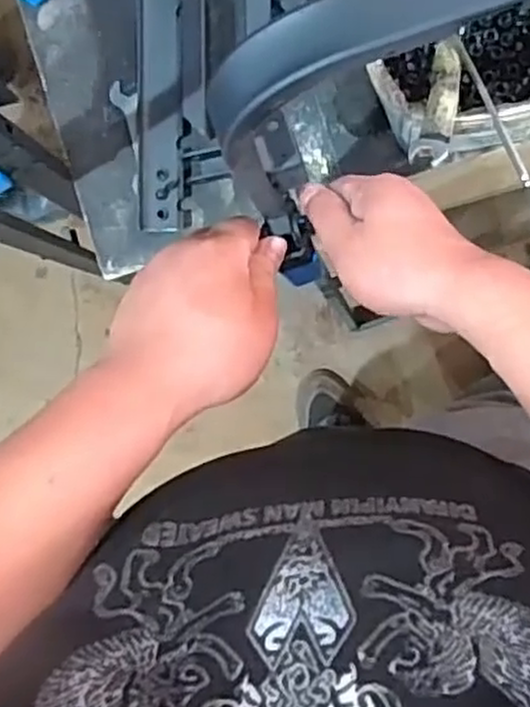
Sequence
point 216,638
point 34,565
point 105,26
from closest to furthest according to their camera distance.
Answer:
point 216,638
point 34,565
point 105,26

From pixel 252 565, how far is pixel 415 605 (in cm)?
6.8

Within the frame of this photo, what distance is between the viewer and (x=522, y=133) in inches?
21.56

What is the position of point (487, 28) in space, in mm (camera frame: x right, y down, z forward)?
(178, -260, 552)

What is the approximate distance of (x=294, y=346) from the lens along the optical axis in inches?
53.38

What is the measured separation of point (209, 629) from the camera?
0.309 metres

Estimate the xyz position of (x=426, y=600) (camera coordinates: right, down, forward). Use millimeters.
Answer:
(62, 90, 298)

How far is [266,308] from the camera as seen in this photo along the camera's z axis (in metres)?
0.427

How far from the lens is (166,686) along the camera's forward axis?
29.4 centimetres

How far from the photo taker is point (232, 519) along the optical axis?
35.7 centimetres

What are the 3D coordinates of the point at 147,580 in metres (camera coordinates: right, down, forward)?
(-0.046, 0.090, 0.342)

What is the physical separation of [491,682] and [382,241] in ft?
0.742

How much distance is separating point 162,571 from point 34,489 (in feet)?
0.246

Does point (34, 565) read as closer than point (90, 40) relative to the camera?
Yes

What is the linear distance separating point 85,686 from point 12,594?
7.8 cm

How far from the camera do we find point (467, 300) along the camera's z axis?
40.0cm

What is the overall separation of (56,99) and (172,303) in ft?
0.989

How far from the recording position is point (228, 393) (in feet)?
1.361

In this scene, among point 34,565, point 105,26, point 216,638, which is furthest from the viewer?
point 105,26

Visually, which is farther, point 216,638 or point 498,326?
point 498,326

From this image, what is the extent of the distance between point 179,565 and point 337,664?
0.285 ft

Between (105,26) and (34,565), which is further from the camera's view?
(105,26)

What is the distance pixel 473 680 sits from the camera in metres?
0.274
